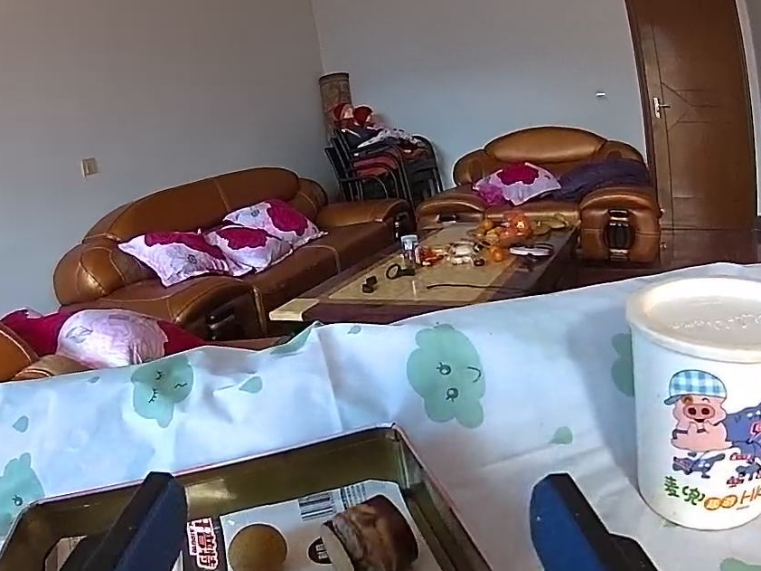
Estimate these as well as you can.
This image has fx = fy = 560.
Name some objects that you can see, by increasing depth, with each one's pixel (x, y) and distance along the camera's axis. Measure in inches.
1. wooden coffee table: [363, 293]; 70.9 in
2. pink floral pillow: [175, 258]; 94.2 in
3. brown leather sofa: [95, 271]; 94.2 in
4. pink floral pillow: [254, 250]; 108.1 in
5. brown leather sofa: [617, 223]; 116.1 in
6. pink floral pillow: [276, 217]; 123.0 in
7. pink floral pillow: [516, 184]; 133.2 in

